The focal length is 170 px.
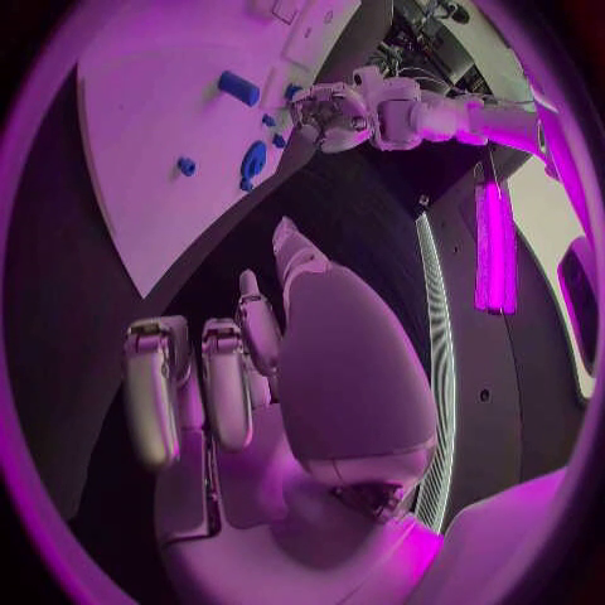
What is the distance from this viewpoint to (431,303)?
1.632m

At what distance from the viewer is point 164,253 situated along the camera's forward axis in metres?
0.187

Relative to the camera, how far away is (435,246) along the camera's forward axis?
1944 mm

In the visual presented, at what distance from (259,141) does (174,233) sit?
7.40 inches

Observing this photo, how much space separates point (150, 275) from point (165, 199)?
9.1cm

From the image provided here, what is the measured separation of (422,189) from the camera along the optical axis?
2232 millimetres

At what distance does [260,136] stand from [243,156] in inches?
1.73

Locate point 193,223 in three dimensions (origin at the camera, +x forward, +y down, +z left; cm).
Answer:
(22.1, -9.6, 15.7)

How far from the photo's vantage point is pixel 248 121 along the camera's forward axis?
18.4 cm

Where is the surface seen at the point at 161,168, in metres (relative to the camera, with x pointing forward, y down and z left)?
(0.107, -0.098, 0.122)

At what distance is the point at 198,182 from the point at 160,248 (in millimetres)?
83

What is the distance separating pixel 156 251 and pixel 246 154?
0.187 meters

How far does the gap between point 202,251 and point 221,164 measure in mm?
175

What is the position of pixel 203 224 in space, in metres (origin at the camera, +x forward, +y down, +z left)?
(0.253, -0.106, 0.158)

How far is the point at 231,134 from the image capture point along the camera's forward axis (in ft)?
0.562

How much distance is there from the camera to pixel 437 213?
2084 millimetres

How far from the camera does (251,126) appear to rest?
0.198m

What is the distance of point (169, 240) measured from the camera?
18.3 cm
